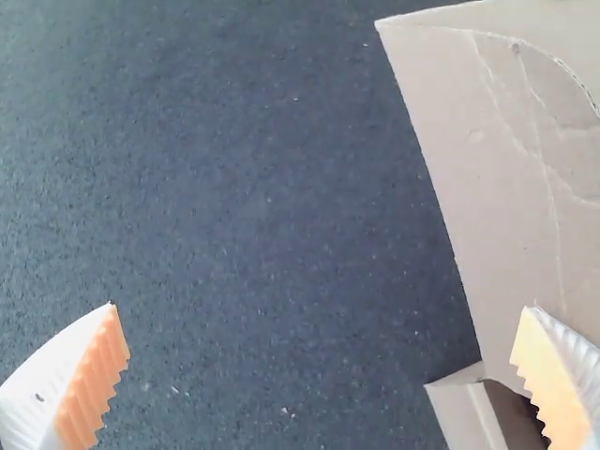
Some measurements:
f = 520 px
Which sits in front relative to the camera, the spot at pixel column 277, row 347 or the spot at pixel column 111, row 46? The spot at pixel column 277, row 347, I think.
How far away from the viewer does the spot at pixel column 562, row 284 sit? A rough figure will do. It's roughly 13 cm from the lens.
Checking: how far is the spot at pixel column 61, row 53 from my camera right now? A rough figure will do. That's 32 cm.
Say the depth of the spot at pixel column 221, row 57. A rough figure will do. 32 cm, roughly.
distance camera the spot at pixel column 430, row 423
A rough figure will do. The spot at pixel column 430, row 423 sits about 25 cm away.
Can you tell how far the spot at pixel column 379, row 359 is from the camera? A rough figure will do. Roughly 26 cm from the viewpoint.
Estimate the true distance between the spot at pixel column 277, row 347 and the spot at pixel column 61, row 53. A rough figure will do. roughly 27 cm
